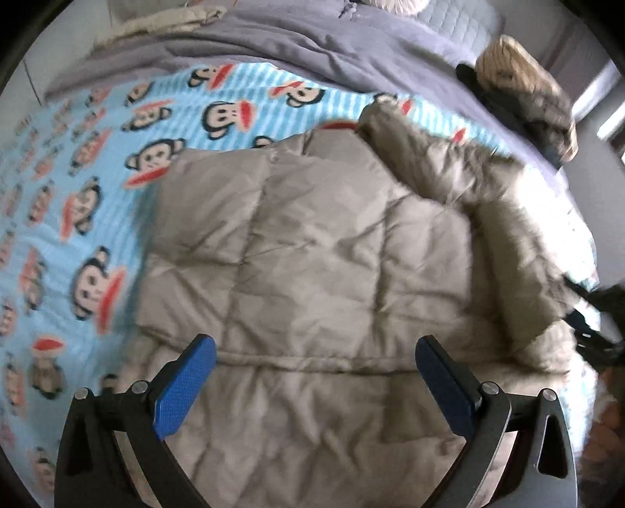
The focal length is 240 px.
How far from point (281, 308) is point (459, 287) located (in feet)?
0.484

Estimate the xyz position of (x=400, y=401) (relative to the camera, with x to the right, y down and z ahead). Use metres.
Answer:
(0.064, 0.100, 0.153)

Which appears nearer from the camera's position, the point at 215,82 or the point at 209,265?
the point at 209,265

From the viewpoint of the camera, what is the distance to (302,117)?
268 mm

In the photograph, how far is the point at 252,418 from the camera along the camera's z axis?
13.5 centimetres

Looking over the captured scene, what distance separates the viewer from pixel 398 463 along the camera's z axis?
0.128 m

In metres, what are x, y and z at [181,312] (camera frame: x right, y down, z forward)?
(-0.089, 0.030, 0.143)

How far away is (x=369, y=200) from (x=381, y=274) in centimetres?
5.9

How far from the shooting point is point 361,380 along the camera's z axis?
6.19 inches

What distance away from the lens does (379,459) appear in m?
0.129

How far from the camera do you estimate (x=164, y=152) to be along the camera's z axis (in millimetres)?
218

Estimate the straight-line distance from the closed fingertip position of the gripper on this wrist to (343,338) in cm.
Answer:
3.3

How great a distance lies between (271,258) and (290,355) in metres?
0.065

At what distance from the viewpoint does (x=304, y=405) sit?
5.65 inches

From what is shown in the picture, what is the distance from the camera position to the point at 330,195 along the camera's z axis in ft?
0.575

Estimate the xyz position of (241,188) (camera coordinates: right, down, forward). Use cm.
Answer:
(-5.4, -5.9, 16.6)

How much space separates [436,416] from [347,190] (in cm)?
19.5

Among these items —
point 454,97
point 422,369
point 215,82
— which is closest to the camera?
point 422,369

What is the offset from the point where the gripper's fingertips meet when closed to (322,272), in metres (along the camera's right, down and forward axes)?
(0.005, -0.031, 0.032)

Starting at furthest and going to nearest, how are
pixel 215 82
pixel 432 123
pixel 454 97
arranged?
pixel 454 97 → pixel 432 123 → pixel 215 82

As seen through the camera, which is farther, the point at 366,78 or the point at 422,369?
the point at 366,78

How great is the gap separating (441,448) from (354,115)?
1.299 ft

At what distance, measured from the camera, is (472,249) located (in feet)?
0.635

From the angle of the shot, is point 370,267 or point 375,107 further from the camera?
point 375,107

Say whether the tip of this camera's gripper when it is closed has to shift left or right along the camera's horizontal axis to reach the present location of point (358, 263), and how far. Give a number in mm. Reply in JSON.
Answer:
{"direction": "right", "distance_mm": 31}

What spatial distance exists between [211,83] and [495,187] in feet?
1.339

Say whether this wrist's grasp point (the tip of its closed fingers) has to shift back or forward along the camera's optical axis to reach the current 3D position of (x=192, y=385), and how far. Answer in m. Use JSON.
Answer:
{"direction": "back", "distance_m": 0.051}
